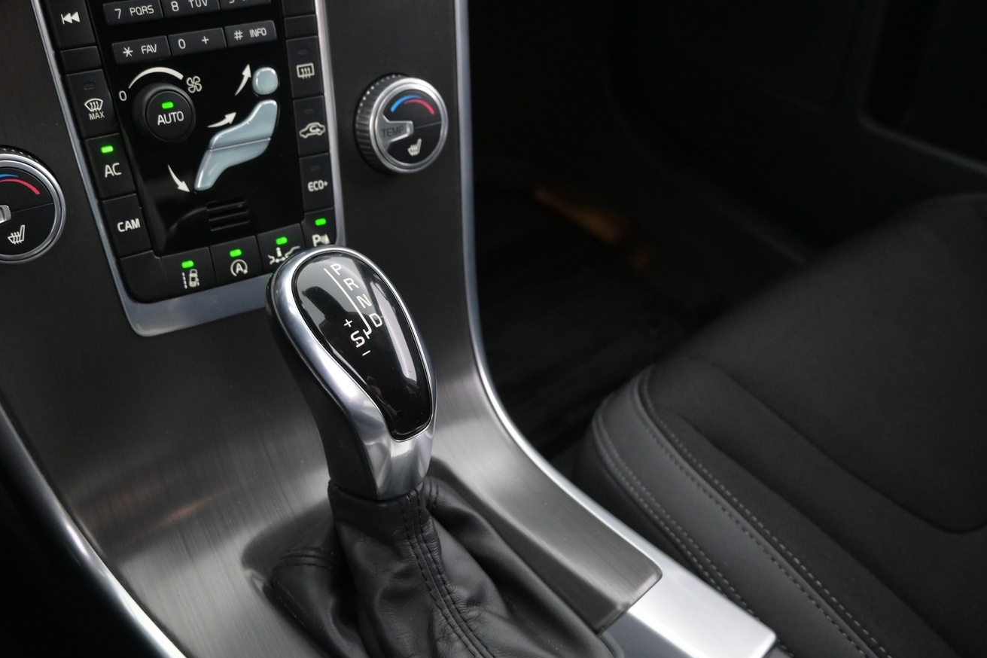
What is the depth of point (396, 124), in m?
0.45
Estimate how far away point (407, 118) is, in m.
0.45
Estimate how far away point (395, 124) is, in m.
0.45
